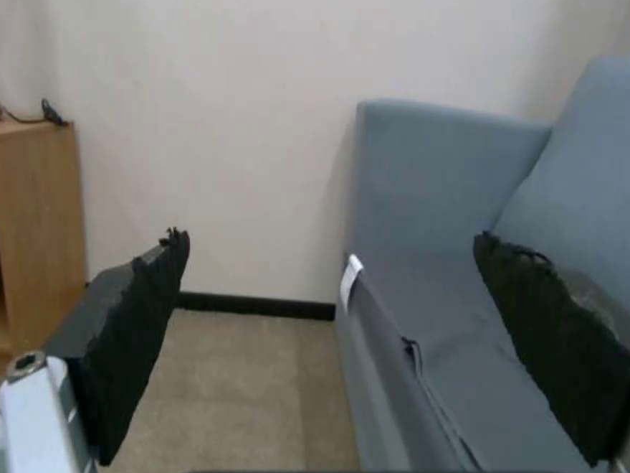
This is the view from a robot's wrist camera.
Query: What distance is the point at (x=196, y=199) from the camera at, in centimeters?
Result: Estimated at 108.9 centimeters.
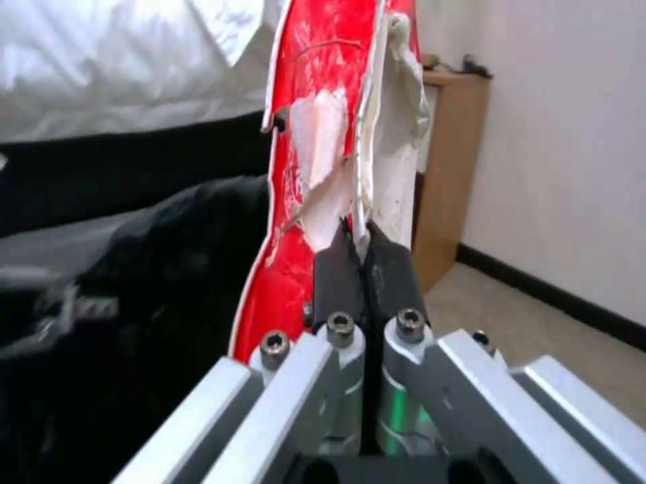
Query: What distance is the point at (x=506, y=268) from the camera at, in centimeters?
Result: Estimated at 97.4 centimeters.
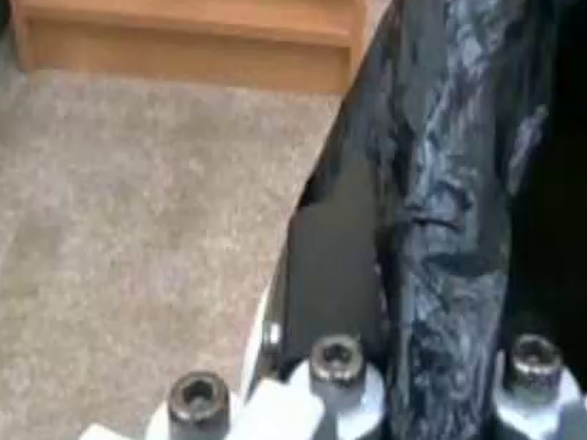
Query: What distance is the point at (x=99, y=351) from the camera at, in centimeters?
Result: Estimated at 57.2 centimeters.
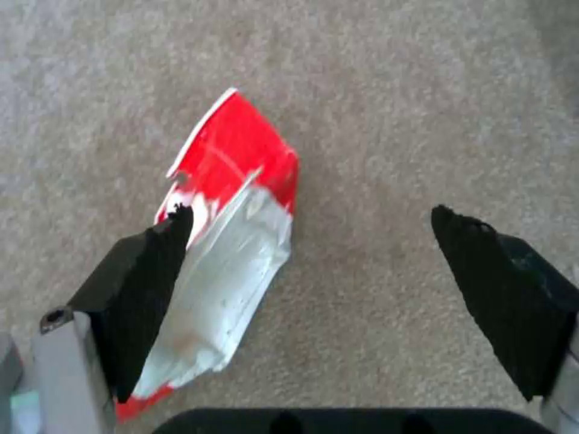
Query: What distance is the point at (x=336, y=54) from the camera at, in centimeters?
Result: Estimated at 22.1 centimeters.
